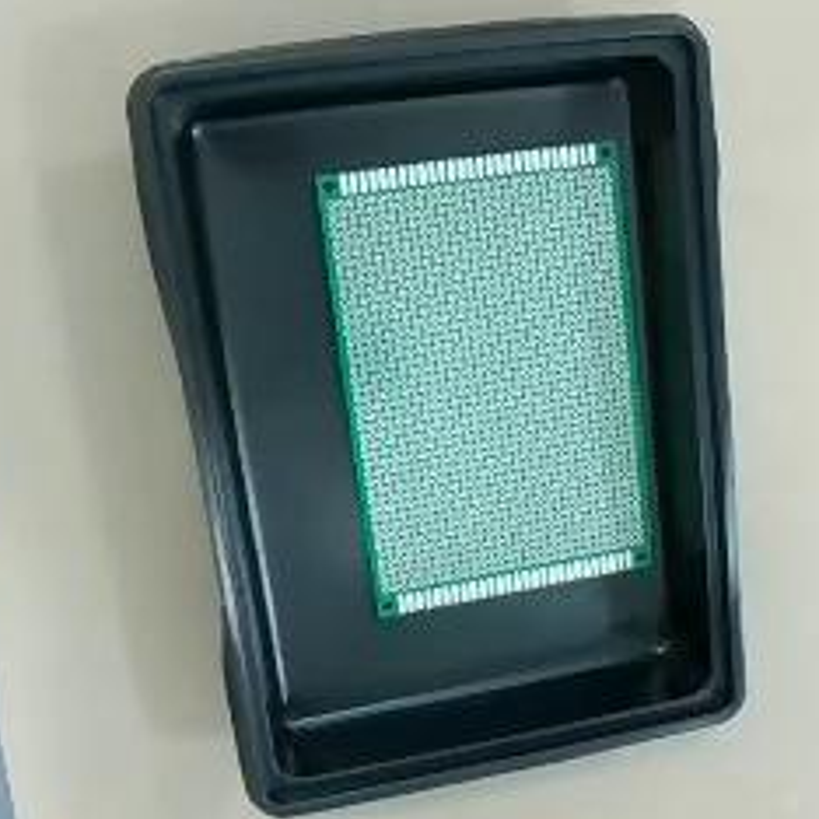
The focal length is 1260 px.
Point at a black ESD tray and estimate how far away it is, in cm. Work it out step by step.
Position in the image: (358, 705)
Opposite edges: (408, 33), (525, 766)
Apparent span = sqrt((525 - 408)^2 + (766 - 33)^2) = 742 px
Physical span: about 19.1 cm
Depth = focal length * physical span / apparent span = 1260 * 19.1 / 742 = 32.4 cm
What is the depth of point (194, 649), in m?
0.335
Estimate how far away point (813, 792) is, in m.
0.397
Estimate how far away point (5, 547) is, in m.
0.315
